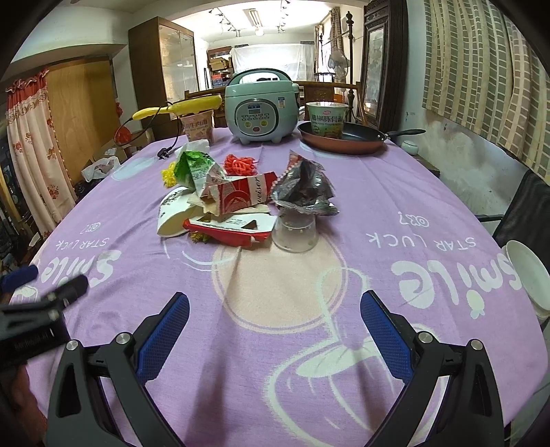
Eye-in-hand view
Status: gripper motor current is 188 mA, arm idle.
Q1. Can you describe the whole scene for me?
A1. A gripper with black and blue fingers is reaching toward a table covered with a purple cloth that has white lettering on it. Crumpled wrappers and a clear cup sit in the middle, with a kitchen appliance, a pan and paper cups farther back. Around the table are curtains, cabinets and an opening into another room.

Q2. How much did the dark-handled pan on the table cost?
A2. I can't tell its price from the photo.

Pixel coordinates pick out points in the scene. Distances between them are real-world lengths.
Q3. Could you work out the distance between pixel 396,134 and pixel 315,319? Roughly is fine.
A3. About 59 centimetres.

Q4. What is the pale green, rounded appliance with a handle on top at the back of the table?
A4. It looks like a rice cooker.

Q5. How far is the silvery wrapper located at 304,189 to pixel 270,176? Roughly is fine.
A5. About 10 centimetres.

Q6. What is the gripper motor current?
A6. 188 mA

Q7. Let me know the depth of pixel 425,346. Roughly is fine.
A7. About 6 centimetres.

